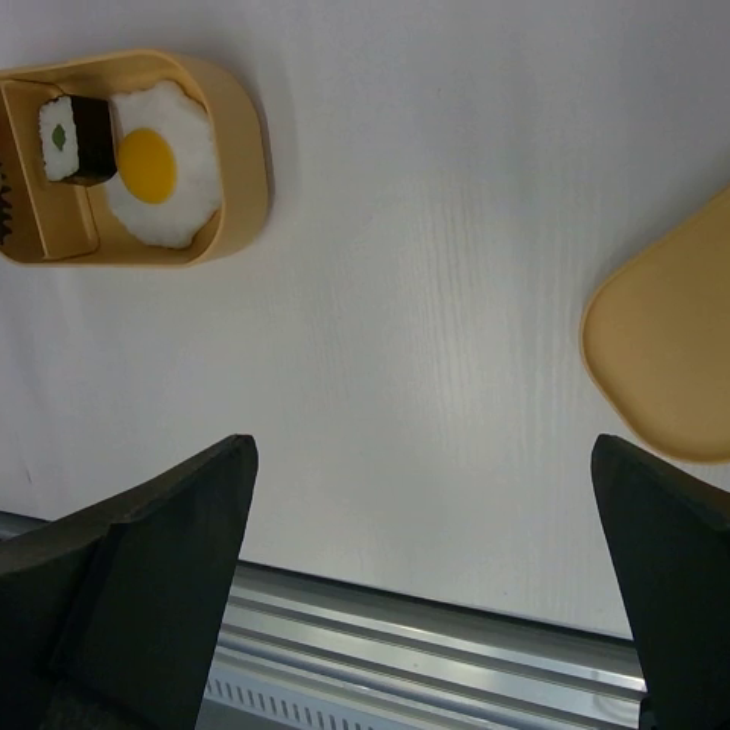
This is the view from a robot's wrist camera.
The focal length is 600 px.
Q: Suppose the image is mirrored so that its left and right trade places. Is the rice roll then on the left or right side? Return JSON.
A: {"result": "right"}
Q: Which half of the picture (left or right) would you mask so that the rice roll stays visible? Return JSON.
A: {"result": "right"}
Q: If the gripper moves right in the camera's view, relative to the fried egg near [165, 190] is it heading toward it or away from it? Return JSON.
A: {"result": "away from it"}
